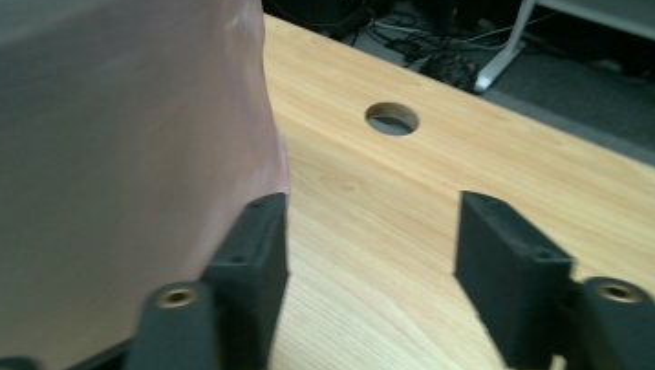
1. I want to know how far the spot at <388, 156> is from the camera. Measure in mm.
~326 millimetres
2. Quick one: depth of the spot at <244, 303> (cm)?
~7.0 centimetres
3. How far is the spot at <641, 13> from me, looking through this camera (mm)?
~1425 millimetres
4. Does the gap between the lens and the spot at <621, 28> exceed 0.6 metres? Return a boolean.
True
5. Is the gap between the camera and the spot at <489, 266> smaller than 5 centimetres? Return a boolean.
False
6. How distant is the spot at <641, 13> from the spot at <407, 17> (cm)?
~93.1 centimetres
